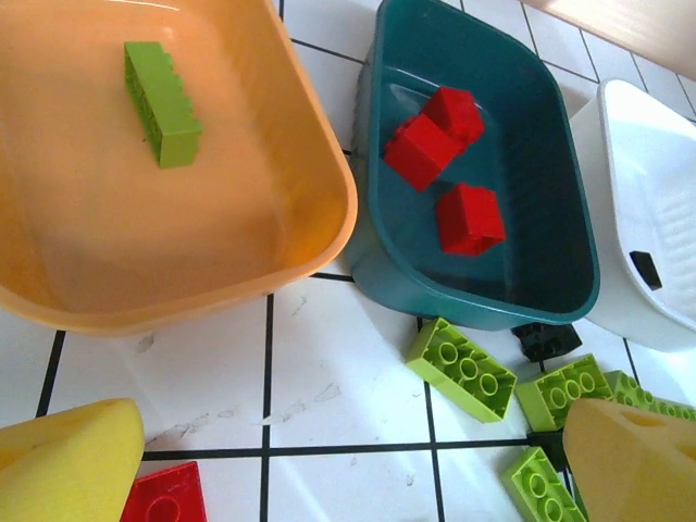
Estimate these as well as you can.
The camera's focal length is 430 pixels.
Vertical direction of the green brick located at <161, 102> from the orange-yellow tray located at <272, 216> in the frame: up
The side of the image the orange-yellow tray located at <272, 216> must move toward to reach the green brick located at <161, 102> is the left.
